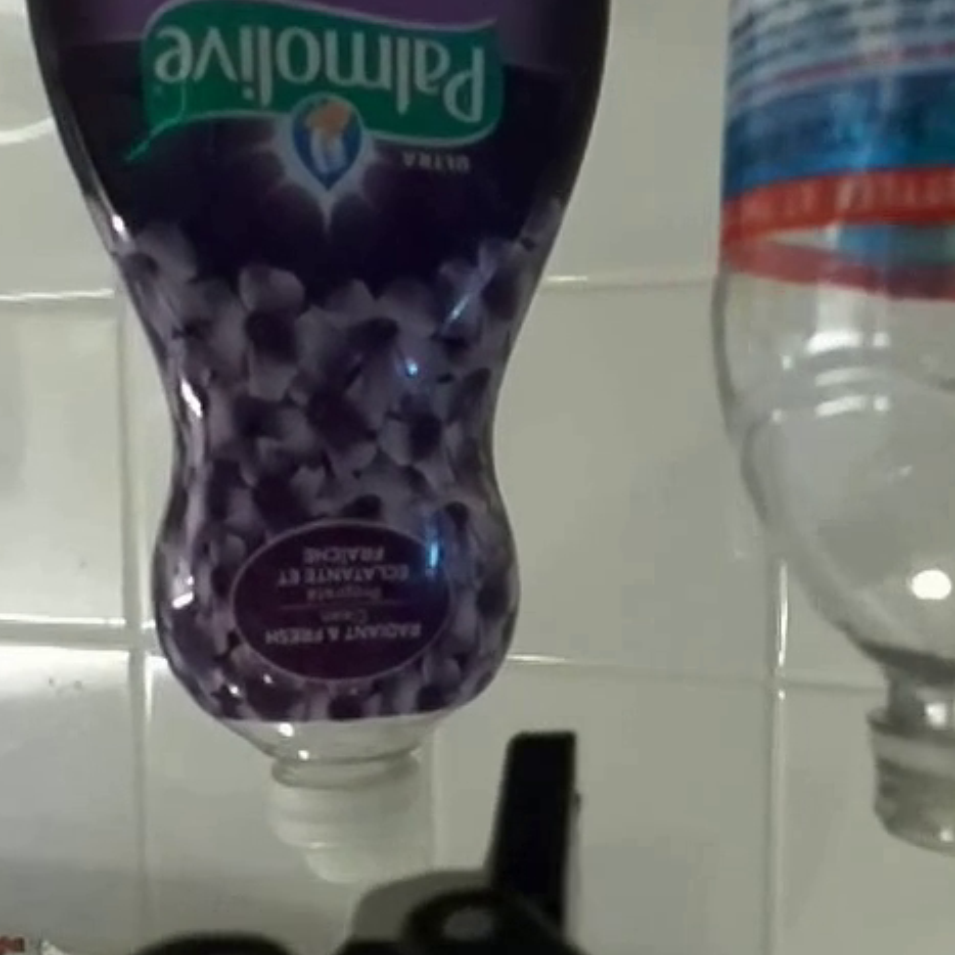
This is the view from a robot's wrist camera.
Find the distance between the purple bottle seen at <317, 25> and the label seen at <344, 587>. In centimeters, please. Leave out the unit.

9.3

need width of the label seen at <344, 587>
In centimeters, please. Leave out the unit.

3.7

Checking: how far is the label seen at <344, 587> from my camera right now (centimeters)? Leave out the unit.

25.8

Range to the purple bottle (centimeters)? Leave out the unit.

24.5

